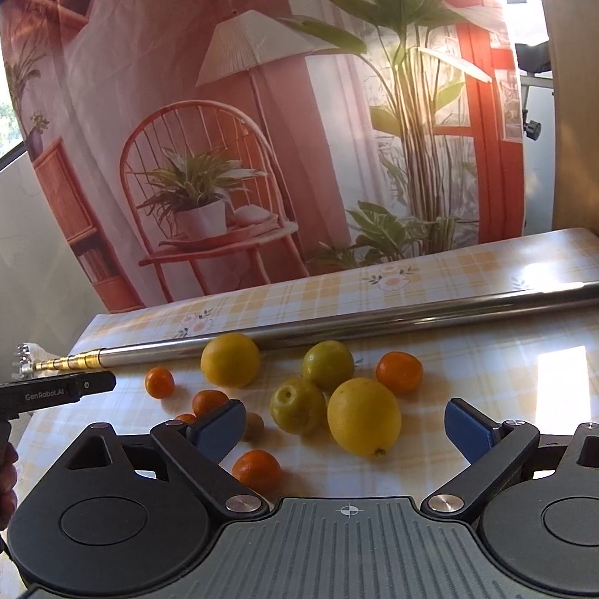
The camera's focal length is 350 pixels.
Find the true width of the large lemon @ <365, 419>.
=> It measures about 5.4 cm.
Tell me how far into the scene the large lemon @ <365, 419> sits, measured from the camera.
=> Somewhere near 23.3 cm.
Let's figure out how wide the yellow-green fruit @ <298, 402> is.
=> The yellow-green fruit @ <298, 402>: about 4.5 cm.
